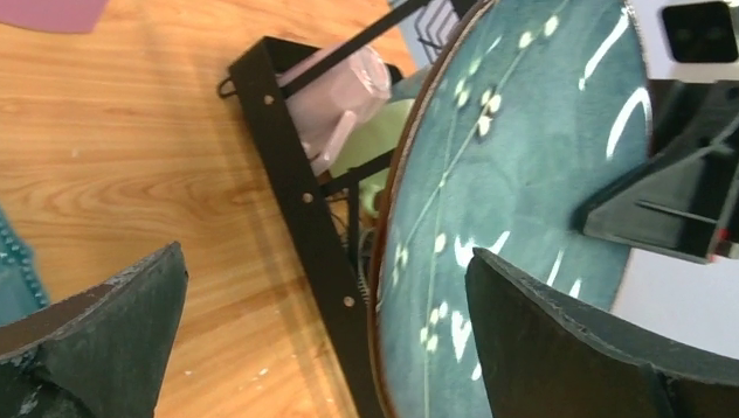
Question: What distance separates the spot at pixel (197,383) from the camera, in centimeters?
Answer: 35.3 cm.

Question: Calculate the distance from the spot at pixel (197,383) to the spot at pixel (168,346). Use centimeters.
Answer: 25.0 cm.

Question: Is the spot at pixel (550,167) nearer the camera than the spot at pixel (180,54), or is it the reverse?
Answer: The spot at pixel (550,167).

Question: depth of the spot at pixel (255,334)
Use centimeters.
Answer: 41.1 cm.

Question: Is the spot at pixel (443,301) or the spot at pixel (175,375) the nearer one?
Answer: The spot at pixel (443,301).

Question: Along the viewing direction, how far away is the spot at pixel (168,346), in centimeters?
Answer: 12.9 cm.

